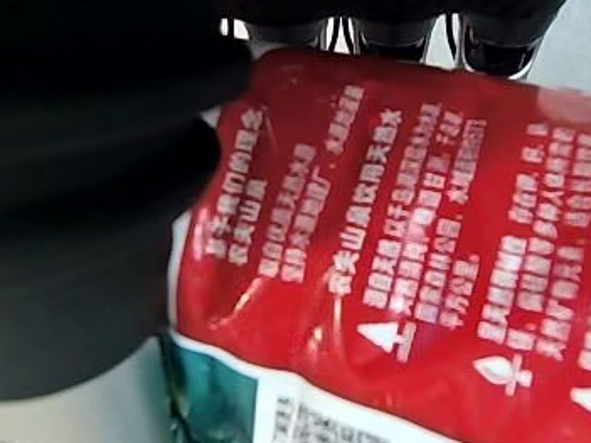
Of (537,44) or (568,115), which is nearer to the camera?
(568,115)

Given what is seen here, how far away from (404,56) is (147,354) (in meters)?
0.070

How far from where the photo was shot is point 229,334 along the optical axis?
7.8 cm

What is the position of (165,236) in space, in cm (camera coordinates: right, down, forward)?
(-1.7, 0.2, 7.0)

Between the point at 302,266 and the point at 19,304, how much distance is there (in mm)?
35

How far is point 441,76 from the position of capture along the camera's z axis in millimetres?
83

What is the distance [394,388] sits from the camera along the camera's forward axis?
0.070 metres

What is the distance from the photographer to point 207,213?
79mm

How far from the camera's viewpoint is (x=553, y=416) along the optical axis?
0.064m

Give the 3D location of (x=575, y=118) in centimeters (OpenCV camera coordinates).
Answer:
(4.4, -1.6, 7.5)

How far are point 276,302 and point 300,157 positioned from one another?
0.074ft

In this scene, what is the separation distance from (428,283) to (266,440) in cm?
3.4

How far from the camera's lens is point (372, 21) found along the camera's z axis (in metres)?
0.083

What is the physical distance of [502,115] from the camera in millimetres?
77

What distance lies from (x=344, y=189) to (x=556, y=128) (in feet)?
0.113

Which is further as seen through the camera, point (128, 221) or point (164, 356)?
point (164, 356)

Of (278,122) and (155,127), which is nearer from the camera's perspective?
(155,127)

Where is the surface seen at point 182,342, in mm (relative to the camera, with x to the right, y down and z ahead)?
(-17, 18, 81)

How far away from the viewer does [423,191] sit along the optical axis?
0.244ft

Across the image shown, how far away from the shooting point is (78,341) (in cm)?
6.7

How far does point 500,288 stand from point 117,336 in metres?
0.052
